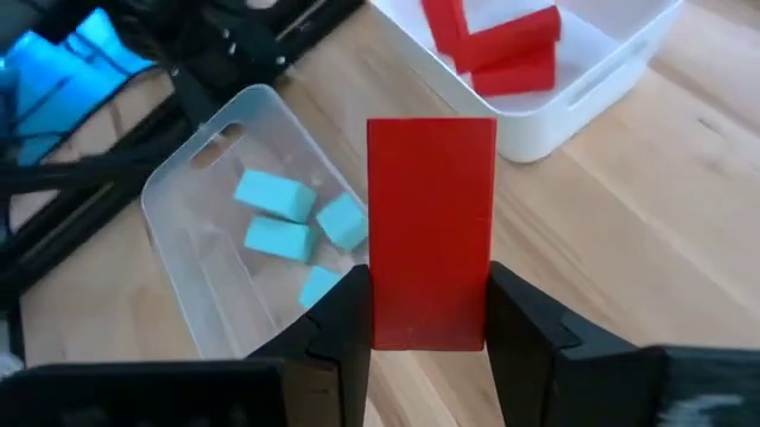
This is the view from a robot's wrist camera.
How much jaw opening does the red bar block at pixel 431,154 require?
Answer: Looks like 2.9 centimetres.
Tell me the actual length of the red bar block at pixel 431,154.
Answer: That's around 5.8 centimetres.
What is the distance between the white bin at pixel 613,29 and the red bar block at pixel 431,154, measured point to point?
Answer: Estimated: 30.3 centimetres.
Looking at this photo, what's the depth of the red bar block at pixel 431,154?
Answer: I'd say 9.2 centimetres.
From where this photo was taken, how far away is the white bin at pixel 613,29?
Answer: Maybe 30.4 centimetres.
